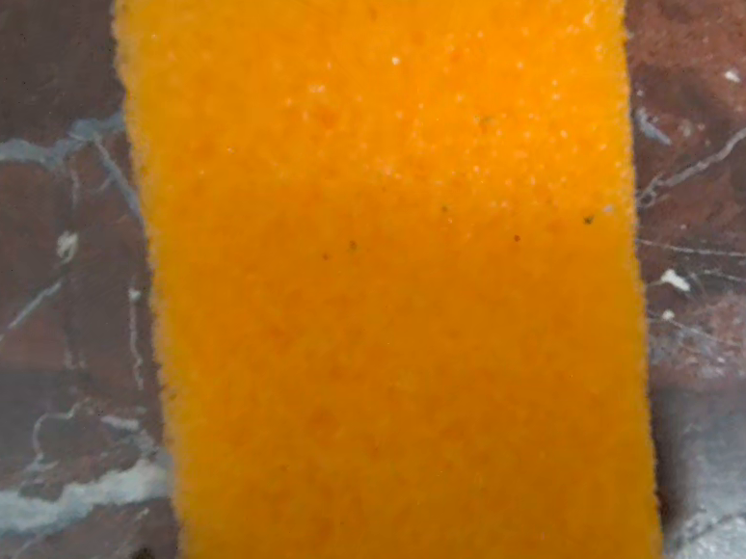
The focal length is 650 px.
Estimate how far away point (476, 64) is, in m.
0.09
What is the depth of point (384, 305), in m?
0.09
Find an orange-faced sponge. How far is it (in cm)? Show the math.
Position in the image: (395, 342)
Edge pixels: (163, 400), (647, 360)
Apparent size = sqrt((647 - 163)**2 + (400 - 360)**2) = 486 px
Actual size ~ 6.7 cm
Depth = focal length * actual size / apparent size = 650 * 6.7 / 486 = 9.0 cm
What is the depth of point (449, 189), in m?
0.09
